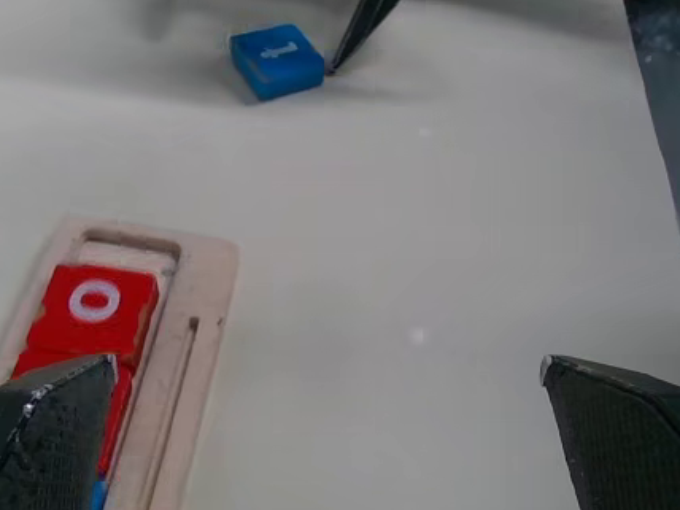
How wide do my fingers need to spread to hold the blue block at (278, 62)?
Answer: Roughly 3.2cm
